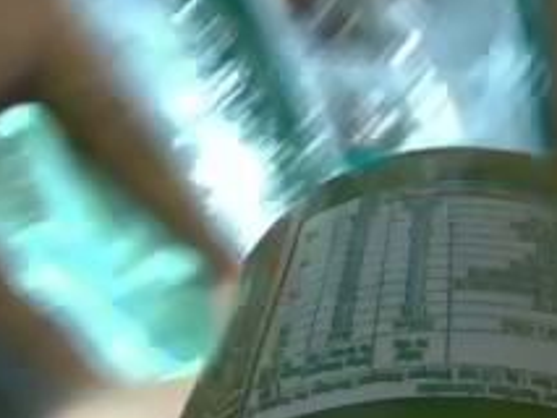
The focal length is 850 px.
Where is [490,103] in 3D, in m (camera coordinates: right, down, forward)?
(0.045, -0.022, 0.176)

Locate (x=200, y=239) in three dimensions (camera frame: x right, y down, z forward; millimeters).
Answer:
(-28, 12, 336)

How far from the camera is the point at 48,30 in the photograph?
0.290m

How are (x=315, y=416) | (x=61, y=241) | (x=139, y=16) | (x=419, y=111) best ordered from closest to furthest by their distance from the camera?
(x=315, y=416)
(x=419, y=111)
(x=139, y=16)
(x=61, y=241)

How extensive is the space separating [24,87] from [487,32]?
0.680 ft

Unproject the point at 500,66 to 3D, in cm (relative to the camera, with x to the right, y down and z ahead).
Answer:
(4.6, -2.9, 17.1)

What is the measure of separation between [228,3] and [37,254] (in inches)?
6.12

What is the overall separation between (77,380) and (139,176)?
1.028 feet

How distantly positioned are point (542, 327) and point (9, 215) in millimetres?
276

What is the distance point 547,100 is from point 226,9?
0.246 ft

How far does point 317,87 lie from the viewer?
201 mm

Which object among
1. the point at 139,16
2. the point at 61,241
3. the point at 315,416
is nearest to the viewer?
the point at 315,416

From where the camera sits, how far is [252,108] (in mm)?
219

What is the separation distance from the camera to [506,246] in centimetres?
8.6

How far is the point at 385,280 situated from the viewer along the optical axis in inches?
3.34

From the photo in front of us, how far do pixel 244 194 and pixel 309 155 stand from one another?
0.111 feet

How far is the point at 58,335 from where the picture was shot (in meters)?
0.547

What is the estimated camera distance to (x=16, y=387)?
25.27 inches

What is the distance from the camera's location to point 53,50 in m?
0.298

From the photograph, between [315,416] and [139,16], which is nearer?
[315,416]

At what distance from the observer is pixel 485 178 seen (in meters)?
0.097

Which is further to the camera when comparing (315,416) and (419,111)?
(419,111)
